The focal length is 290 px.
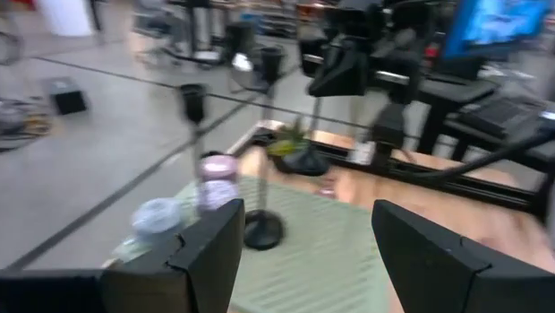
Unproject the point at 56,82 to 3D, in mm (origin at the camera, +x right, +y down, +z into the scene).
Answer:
(-2248, -748, 2987)

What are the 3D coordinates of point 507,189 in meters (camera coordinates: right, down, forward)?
(0.558, 0.080, 0.683)

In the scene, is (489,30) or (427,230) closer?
(427,230)

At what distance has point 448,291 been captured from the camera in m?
0.064

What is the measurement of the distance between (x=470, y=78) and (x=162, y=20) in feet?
12.273

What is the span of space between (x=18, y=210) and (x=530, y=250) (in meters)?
2.342

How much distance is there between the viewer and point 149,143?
2.439 meters

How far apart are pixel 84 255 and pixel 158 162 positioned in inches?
33.84

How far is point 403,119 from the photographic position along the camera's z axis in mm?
671

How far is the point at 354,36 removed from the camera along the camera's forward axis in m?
0.381

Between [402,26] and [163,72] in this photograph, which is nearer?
[402,26]

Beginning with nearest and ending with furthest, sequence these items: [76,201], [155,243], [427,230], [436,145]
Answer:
1. [427,230]
2. [155,243]
3. [436,145]
4. [76,201]

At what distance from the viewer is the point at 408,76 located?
34.3 centimetres

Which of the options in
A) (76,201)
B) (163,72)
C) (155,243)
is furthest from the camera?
(163,72)

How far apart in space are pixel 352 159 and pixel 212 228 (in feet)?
2.399

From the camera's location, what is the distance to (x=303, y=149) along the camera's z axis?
732mm

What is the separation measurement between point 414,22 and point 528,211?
559 mm

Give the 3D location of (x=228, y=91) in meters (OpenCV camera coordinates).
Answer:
(-0.582, -0.782, 3.501)

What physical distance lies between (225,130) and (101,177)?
107.7cm

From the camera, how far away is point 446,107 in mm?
910

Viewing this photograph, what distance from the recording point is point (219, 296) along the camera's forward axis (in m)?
0.079

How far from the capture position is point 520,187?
27.72 inches

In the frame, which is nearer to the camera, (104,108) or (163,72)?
(104,108)
